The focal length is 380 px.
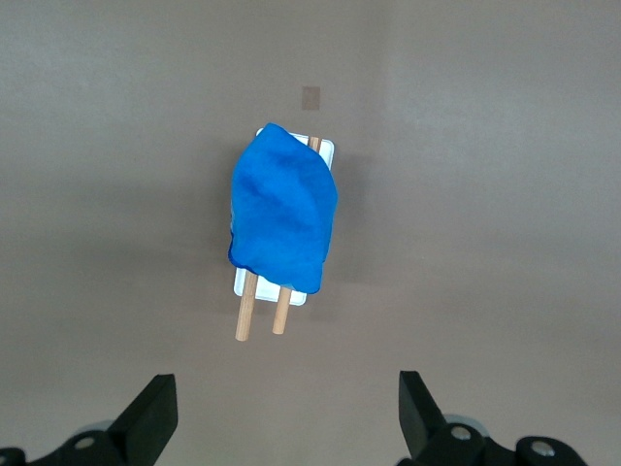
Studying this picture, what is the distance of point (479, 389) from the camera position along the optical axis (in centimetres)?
60.6

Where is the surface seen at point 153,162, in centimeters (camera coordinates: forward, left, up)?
(51.0, 21.7, 10.1)

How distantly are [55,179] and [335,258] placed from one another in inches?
15.82

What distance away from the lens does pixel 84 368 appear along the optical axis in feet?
1.891

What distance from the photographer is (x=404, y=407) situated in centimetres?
13.9

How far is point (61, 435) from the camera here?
0.602 metres

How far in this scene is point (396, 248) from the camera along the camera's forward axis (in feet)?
1.796

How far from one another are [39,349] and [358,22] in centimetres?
65.6

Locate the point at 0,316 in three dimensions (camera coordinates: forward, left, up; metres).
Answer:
(0.552, 0.464, -0.118)

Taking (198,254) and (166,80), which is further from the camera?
(198,254)

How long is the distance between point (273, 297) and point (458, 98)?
0.376 metres

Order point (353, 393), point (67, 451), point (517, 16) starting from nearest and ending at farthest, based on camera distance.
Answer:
point (67, 451)
point (517, 16)
point (353, 393)

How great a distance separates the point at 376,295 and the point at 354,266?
0.189 feet

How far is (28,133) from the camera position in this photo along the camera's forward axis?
496mm

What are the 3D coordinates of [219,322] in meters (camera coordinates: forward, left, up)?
(0.566, 0.141, -0.129)

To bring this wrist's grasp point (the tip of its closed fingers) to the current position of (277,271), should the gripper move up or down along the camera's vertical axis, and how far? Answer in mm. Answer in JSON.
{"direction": "up", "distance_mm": 27}

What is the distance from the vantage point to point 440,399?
0.608 m

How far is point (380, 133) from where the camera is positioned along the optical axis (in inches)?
20.09

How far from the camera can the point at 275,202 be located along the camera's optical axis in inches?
14.97

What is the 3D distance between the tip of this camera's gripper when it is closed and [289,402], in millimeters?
483

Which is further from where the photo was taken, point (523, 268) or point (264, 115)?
point (523, 268)

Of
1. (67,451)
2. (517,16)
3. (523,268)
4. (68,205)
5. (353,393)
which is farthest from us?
(353,393)

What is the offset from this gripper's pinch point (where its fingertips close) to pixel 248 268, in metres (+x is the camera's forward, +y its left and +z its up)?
(0.229, 0.057, 0.030)

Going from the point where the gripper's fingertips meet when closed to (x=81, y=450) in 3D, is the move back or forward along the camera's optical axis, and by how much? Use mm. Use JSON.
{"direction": "back", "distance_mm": 65}

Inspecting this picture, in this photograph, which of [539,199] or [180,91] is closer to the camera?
[180,91]

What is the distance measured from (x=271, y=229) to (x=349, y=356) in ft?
0.998

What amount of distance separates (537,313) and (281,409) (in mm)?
429
